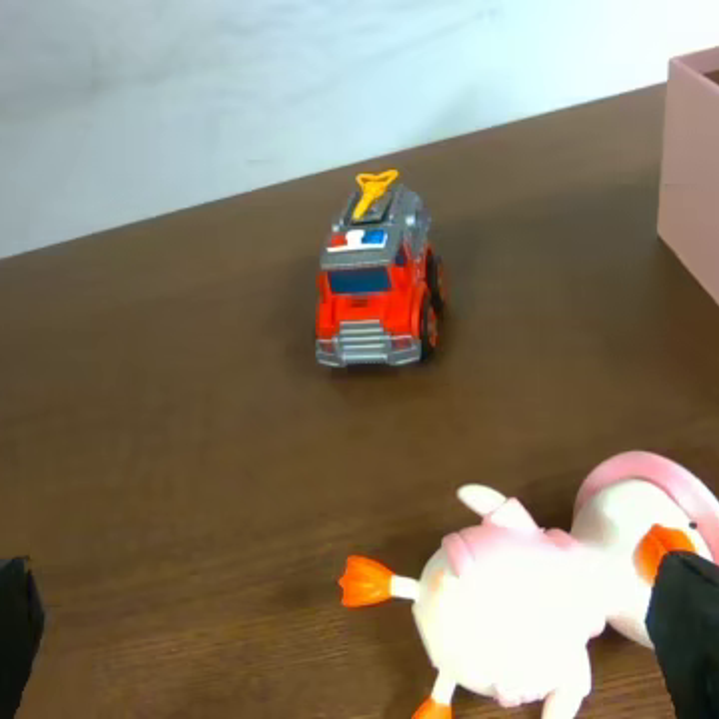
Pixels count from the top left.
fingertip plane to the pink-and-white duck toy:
0.072 m
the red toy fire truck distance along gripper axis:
0.237 m
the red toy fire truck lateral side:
Right
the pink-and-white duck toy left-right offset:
0.052 m right
